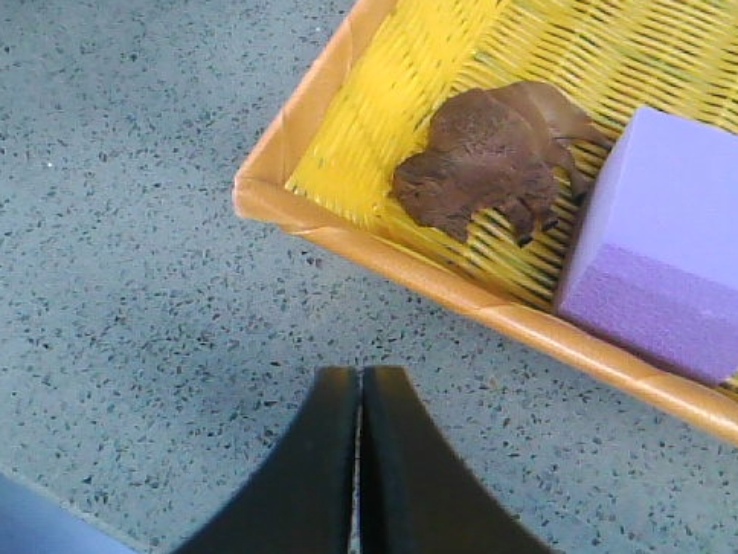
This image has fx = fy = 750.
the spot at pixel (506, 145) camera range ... 269 millimetres.
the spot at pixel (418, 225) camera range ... 278 millimetres.
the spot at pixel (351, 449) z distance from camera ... 90 millimetres.
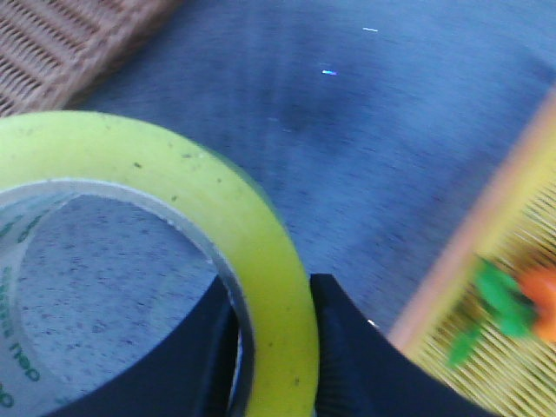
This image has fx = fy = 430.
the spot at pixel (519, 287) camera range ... 261 millimetres.
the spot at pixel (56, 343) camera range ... 273 millimetres.
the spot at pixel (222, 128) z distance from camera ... 309 millimetres.
